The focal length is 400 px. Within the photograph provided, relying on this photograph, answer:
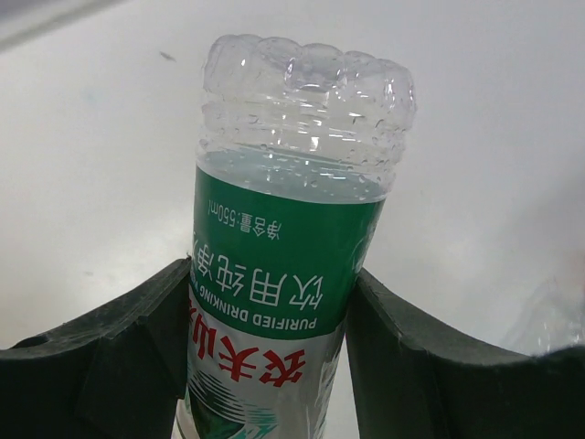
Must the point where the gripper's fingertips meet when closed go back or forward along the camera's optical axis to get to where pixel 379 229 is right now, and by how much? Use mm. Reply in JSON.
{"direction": "forward", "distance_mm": 273}

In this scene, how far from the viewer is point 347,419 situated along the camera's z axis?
0.408 meters

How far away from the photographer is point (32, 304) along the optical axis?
0.359 m

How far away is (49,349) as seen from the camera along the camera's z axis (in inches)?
2.53

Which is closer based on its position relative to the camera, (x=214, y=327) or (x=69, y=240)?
(x=214, y=327)

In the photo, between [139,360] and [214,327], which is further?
[214,327]

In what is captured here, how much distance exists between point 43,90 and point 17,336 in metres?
0.231

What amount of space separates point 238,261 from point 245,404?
46mm

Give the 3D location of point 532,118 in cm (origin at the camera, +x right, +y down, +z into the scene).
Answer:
(27.5, -11.6, 46.0)

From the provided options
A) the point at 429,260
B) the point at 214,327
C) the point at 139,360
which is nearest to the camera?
the point at 139,360

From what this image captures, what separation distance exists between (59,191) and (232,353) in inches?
13.09

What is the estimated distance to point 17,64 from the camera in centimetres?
36.4

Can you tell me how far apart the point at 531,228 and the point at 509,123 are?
0.121 m

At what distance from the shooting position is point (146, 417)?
9.0cm

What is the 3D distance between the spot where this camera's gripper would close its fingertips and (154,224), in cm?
26.4

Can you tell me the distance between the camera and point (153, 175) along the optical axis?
38.2cm

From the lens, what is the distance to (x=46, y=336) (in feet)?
0.262

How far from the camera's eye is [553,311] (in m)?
0.456

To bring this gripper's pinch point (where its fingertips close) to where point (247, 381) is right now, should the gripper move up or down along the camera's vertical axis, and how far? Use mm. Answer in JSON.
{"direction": "down", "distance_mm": 28}

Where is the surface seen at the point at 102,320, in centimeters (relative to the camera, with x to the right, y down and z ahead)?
(-4.2, 2.2, 8.5)

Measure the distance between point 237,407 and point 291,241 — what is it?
0.055m

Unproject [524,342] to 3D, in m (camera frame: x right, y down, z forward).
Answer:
(0.261, 0.139, 0.448)

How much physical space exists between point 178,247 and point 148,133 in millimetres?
115

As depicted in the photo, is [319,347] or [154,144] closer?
[319,347]

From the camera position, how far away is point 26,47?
366 millimetres

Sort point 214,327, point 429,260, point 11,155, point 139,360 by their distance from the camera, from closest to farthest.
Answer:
point 139,360 < point 214,327 < point 11,155 < point 429,260

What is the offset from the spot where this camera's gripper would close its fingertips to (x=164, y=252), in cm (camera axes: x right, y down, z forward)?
(-11.6, 1.4, 23.2)
